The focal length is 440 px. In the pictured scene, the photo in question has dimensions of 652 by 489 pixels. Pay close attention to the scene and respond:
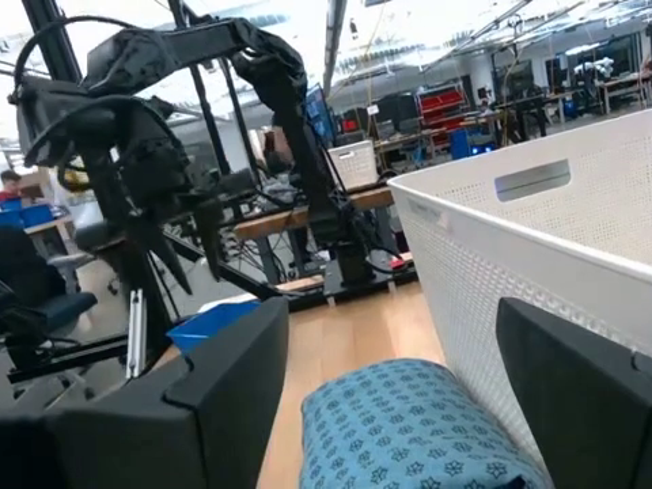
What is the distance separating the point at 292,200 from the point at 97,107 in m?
1.77

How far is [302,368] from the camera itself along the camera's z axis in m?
0.57

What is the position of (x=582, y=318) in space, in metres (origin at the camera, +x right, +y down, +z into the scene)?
(0.080, 0.023, 0.133)

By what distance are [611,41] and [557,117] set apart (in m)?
1.00

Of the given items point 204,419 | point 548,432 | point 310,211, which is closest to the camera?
point 204,419

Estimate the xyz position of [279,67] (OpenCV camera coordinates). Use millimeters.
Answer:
(-66, -255, 640)

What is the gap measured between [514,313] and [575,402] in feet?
0.08

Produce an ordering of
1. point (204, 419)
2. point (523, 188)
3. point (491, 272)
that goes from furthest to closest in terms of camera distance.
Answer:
point (523, 188) → point (491, 272) → point (204, 419)

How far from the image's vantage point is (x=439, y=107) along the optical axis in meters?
5.26

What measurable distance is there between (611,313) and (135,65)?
0.47m

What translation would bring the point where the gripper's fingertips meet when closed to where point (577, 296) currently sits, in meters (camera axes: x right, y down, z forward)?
(0.060, -0.002, 0.023)

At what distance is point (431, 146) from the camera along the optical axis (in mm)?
5162

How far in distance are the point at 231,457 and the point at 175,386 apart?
0.054 feet

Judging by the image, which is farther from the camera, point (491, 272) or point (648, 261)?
point (648, 261)

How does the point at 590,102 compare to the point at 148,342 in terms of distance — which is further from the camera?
the point at 590,102

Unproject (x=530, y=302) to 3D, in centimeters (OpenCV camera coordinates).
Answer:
(7.9, 2.2, 16.6)

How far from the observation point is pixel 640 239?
1.409 ft

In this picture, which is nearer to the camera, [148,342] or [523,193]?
[523,193]

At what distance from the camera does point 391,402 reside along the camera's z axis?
0.30 meters

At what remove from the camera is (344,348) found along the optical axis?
1.951ft

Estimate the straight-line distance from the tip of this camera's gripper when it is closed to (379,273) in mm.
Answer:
676

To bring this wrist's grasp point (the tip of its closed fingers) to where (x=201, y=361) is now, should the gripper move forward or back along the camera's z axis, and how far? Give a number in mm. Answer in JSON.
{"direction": "back", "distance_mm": 35}

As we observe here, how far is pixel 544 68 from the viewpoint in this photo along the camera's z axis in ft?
16.85

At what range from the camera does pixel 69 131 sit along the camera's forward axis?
0.45 metres

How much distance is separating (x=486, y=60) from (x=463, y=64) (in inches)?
11.34

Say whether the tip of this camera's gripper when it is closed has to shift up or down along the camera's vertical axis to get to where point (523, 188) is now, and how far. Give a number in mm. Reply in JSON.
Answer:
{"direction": "up", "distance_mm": 74}

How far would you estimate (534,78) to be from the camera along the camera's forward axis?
5173mm
